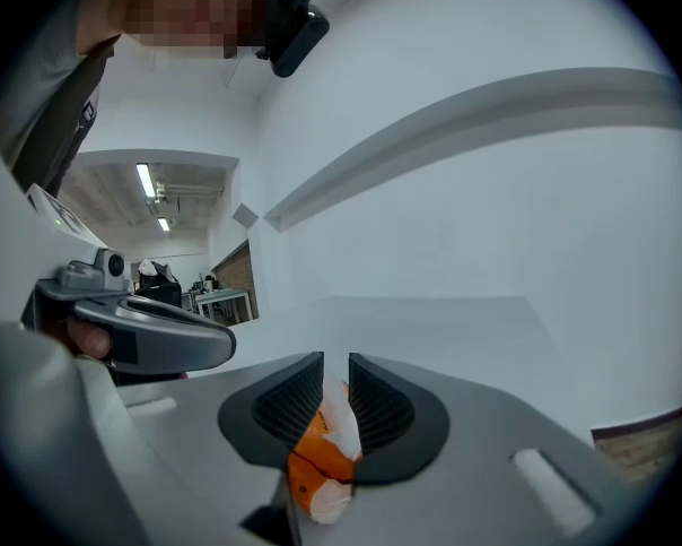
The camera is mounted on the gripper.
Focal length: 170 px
depth from camera for the surface at (297, 322)
Tell me briefly.
Answer:
66.7 cm, roughly.
Looking at this photo, is the surface at (481, 239) or the surface at (247, 196) farther from where the picture was taken? Tell me briefly.
Answer:
The surface at (247, 196), I'd say.
How far back is the surface at (226, 252) relative to the surface at (394, 179), as seen by the camera? Tell me briefly.
Answer:
The surface at (226, 252) is farther by 222.6 cm.
distance the surface at (247, 196) and the surface at (398, 175)
Tell me briefly.
Answer:
About 128.0 cm apart.
What depth does the camera see the surface at (349, 287) at? Tell me briefly.
Answer:
I'd say 102.4 cm.
Length of the straight line joining the surface at (349, 287) and the surface at (226, 252)? Tell me briefly.
Answer:
They're about 302.4 cm apart.
